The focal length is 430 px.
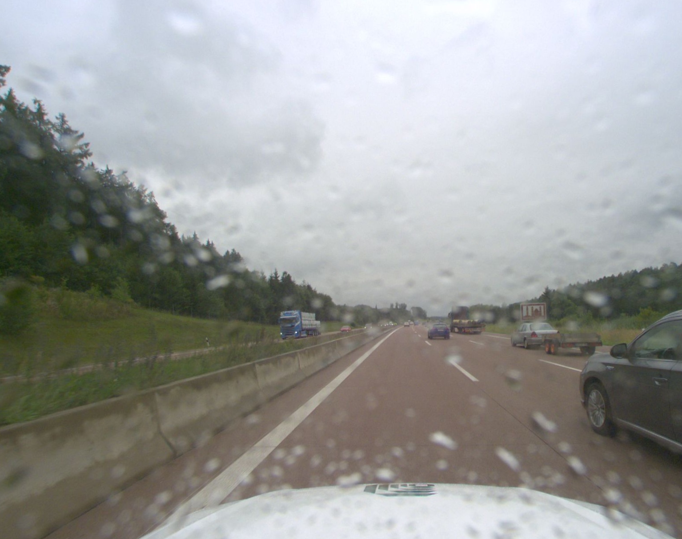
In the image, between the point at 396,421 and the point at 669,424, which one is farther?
the point at 396,421

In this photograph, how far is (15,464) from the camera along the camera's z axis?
337cm

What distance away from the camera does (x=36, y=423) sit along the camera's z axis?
144 inches

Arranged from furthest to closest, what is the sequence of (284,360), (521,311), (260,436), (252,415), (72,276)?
(72,276), (521,311), (284,360), (252,415), (260,436)

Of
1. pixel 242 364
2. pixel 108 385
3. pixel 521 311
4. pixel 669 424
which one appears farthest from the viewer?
pixel 521 311

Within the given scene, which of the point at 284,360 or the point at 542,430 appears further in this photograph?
the point at 284,360

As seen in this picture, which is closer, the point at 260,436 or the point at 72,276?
the point at 260,436

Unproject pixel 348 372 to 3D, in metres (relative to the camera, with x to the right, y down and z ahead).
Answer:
(0.29, 3.19, 13.26)

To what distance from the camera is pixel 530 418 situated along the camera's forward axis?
621 centimetres

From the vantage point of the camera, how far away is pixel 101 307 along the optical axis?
161 feet

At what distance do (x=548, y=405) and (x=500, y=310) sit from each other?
148 feet

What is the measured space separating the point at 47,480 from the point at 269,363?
6.01 metres

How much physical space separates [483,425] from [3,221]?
203 feet

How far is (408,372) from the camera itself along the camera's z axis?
1283 cm

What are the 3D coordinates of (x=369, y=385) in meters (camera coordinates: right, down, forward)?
(0.74, 2.81, 10.27)

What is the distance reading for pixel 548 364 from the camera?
13917 mm

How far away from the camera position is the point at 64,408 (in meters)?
4.12

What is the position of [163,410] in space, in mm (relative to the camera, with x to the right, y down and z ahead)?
(-2084, 1677, 5297)

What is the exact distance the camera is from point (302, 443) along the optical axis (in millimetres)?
5513

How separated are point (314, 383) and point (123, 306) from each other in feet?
163

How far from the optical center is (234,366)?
318 inches

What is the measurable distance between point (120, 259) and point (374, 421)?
72.5m

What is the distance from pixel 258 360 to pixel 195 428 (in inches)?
144
